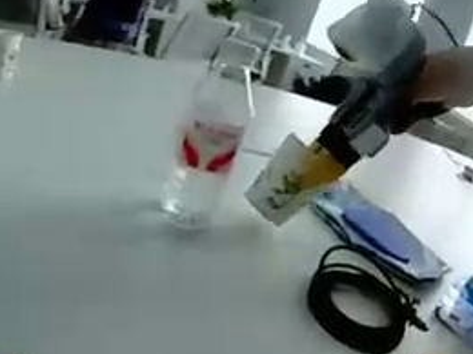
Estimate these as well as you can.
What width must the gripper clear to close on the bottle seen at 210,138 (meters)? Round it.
0.05 m
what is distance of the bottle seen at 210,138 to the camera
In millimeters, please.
318 mm
